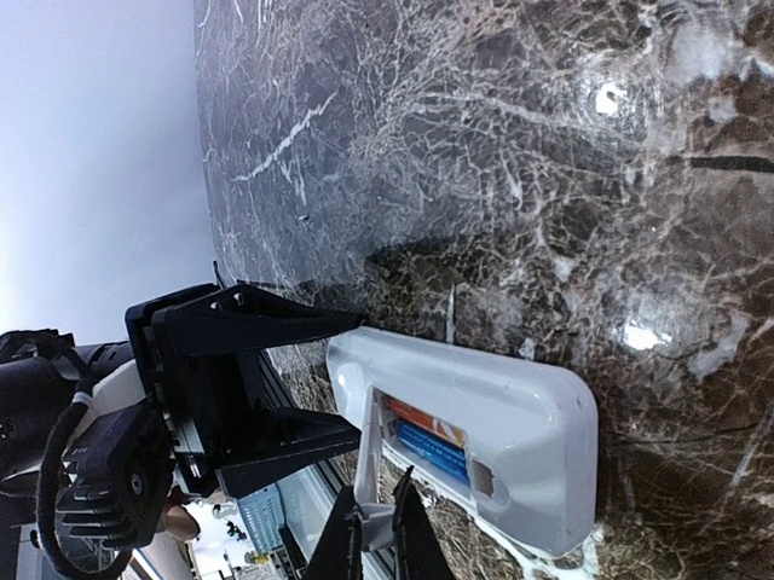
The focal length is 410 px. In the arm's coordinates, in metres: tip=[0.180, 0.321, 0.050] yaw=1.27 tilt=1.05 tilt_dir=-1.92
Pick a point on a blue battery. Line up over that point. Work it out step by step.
Blue battery: pixel (442, 453)
Spot straight below the gripper: (377, 501)
Gap right in the picture ≈ -0.009 m (as if seen from straight overhead; perspective puts the point's pixel right of the landing spot)
Gap up in the picture ≈ -0.004 m
Picture right, in the arm's axes = (cos(yaw), sin(yaw)) = (cos(1.27), sin(1.27)) = (0.296, 0.955)
Picture up, in the arm's axes = (-sin(yaw), cos(yaw)) = (-0.955, 0.296)
Move = gap right × picture right + gap up × picture up = -0.009 × (0.296, 0.955) + (-0.004) × (-0.955, 0.296) = (0.001, -0.010) m
Target = tip + move = (0.180, 0.321) + (0.001, -0.010) = (0.181, 0.311) m
Distance to move = √(0.001² + (-0.010)²) = 0.010 m
Already lined up (within 0.02 m)? 0.010 < 0.02, so yes
